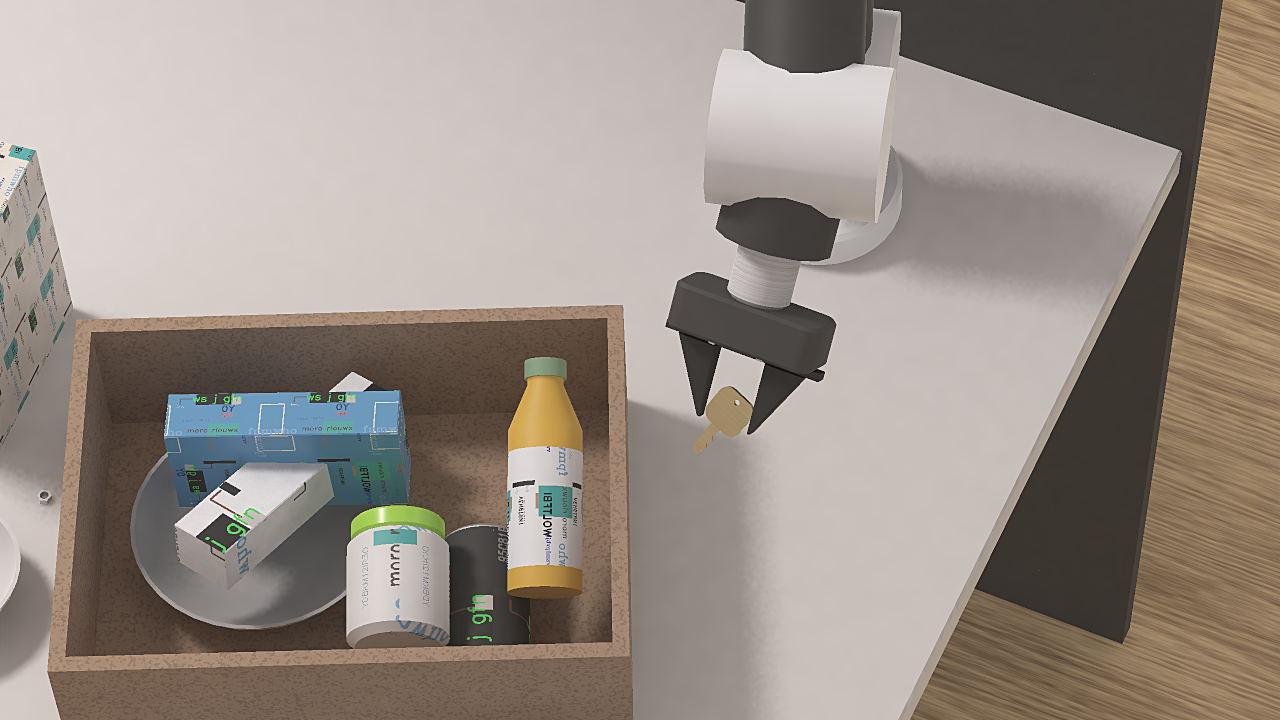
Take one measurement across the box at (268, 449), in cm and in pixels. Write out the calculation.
True span ≈ 17.2 cm
Endpoints: (167, 451), (408, 447)
Span in the image = √((408 - 167)² + (451 - 447)²) = 241 px
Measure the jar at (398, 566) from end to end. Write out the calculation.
True span ≈ 10.0 cm
Endpoints: (398, 505), (398, 647)
Span in the image = 647 - 505 = 142 px
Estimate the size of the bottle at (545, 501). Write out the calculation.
True span ≈ 17.3 cm
Endpoints: (545, 357), (545, 598)
Span in the image = 598 - 357 = 241 px
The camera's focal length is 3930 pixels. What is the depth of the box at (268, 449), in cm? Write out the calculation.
Distance = focal length × true span / span in the image = 3930 × 17.2 / 241 = 280.5 cm
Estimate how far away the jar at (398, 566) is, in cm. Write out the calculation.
Distance = focal length × true span / span in the image = 3930 × 10.0 / 142 = 276.8 cm
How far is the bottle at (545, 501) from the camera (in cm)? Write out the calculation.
Distance = focal length × true span / span in the image = 3930 × 17.3 / 241 = 282.1 cm
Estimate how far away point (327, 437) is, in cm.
279.6
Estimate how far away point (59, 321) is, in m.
3.006
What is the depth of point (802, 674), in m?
2.821
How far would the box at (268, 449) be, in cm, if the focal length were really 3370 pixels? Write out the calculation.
Distance = focal length × true span / span in the image = 3370 × 17.2 / 241 = 240.5 cm
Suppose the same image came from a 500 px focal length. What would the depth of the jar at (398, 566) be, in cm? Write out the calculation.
Distance = focal length × true span / span in the image = 500 × 10.0 / 142 = 35.2 cm
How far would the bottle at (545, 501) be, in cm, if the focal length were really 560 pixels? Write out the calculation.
Distance = focal length × true span / span in the image = 560 × 17.3 / 241 = 40.2 cm
